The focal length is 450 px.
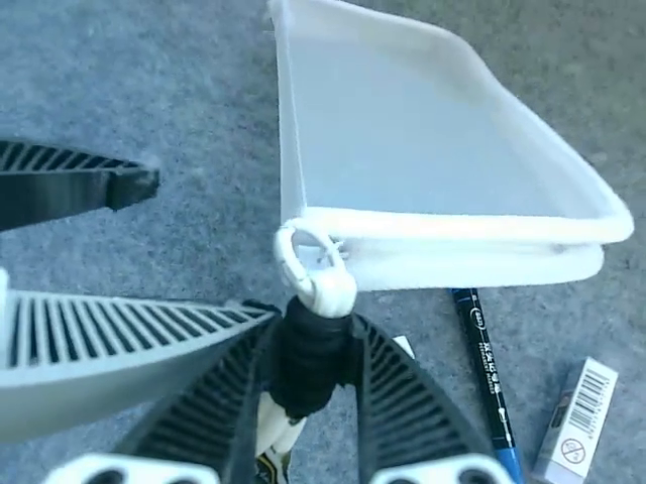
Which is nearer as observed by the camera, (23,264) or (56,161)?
(56,161)

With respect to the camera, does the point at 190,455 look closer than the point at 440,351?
Yes

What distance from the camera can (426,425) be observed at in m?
0.087

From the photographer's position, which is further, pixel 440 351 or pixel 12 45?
pixel 12 45

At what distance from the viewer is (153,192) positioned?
15.2cm

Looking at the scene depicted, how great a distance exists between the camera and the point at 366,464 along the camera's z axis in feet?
0.259

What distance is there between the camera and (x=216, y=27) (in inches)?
11.99

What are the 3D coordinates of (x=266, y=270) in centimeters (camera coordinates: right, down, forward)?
(-3.7, 1.5, 24.1)

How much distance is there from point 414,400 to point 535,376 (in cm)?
15.8

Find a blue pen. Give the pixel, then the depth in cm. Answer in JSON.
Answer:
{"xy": [485, 374], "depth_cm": 22.2}

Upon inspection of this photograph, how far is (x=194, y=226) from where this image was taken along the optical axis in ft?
0.817

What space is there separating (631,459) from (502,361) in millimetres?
71

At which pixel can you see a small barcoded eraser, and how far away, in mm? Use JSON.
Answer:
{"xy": [575, 417], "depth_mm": 211}

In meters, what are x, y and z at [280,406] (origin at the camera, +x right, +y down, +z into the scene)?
(-0.015, 0.044, 0.122)

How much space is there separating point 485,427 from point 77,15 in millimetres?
354

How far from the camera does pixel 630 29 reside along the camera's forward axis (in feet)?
1.031

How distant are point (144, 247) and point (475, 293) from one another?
177 millimetres

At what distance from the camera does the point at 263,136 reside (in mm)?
273

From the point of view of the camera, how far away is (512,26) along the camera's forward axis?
311 millimetres
